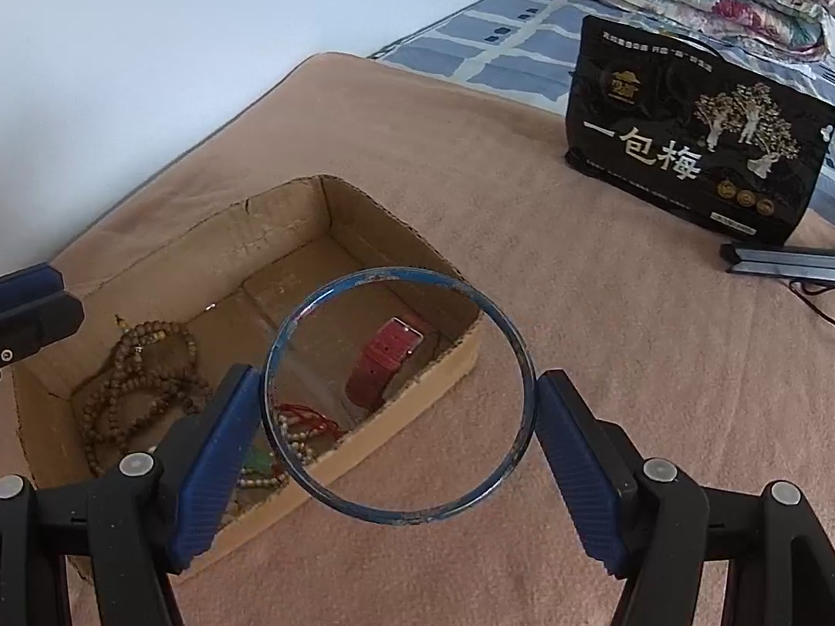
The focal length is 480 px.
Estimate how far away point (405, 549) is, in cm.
21.1
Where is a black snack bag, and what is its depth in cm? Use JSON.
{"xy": [698, 150], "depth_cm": 33.2}
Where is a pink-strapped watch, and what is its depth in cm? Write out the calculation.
Pixel: (386, 359)
Edges: (353, 403), (407, 323)
Size in pixels = sqrt((407 - 353)^2 + (403 - 323)^2) = 97 px
True size: about 4.9 cm
Depth = focal length * true size / size in pixels = 480 * 4.9 / 97 = 24.2 cm
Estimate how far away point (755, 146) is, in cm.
30.0
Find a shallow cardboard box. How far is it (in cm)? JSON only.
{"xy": [282, 204], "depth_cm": 33.2}
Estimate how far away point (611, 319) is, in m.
0.308
